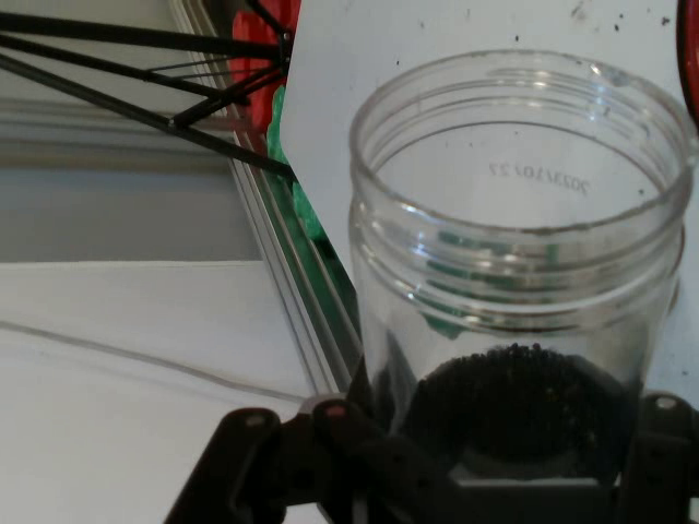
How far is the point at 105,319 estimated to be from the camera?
773 millimetres

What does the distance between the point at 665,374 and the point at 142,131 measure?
91.4 cm

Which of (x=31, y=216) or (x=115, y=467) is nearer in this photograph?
(x=115, y=467)

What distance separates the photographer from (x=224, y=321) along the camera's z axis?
817 mm

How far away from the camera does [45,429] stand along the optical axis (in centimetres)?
65.1

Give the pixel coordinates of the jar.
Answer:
[514,285]

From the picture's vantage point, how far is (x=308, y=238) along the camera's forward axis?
863 millimetres

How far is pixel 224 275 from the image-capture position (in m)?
0.886

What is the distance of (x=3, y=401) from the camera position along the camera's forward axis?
664 millimetres

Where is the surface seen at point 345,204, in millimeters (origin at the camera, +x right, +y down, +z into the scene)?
(-4, -53, 608)

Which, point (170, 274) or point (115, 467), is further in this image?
point (170, 274)

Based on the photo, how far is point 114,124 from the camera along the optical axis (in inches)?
40.11

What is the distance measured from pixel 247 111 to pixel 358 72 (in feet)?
1.799

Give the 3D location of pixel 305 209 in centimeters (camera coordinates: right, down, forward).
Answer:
(-5.8, -6.9, 86.2)

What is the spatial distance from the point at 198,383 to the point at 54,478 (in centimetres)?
17.1

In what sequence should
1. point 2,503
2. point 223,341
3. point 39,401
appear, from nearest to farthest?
point 2,503 → point 39,401 → point 223,341

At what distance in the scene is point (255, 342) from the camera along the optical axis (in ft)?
2.626

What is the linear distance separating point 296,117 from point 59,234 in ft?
1.220
